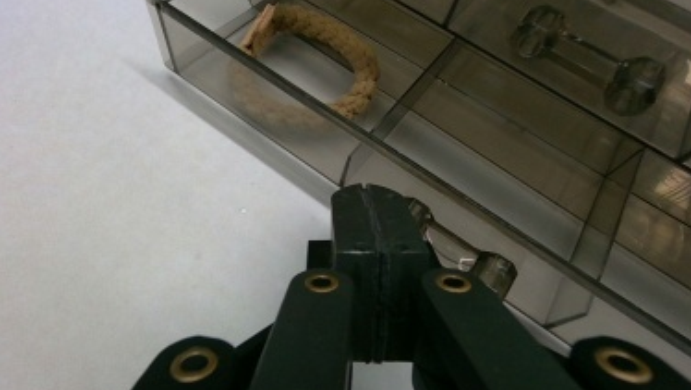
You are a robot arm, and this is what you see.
How far is it from point <677, 217> over to point <115, 91>, in millimeters?
Roughly 201 millimeters

How far is it from point <113, 368> over to point <32, 267>, in millimeters?
Roughly 37 millimeters

How far is it from point <405, 305> over to point <56, 15>, in millimeters?
Roughly 169 millimeters

i need the depth for point <56, 15>
[millimeters]
Roughly 149 millimeters

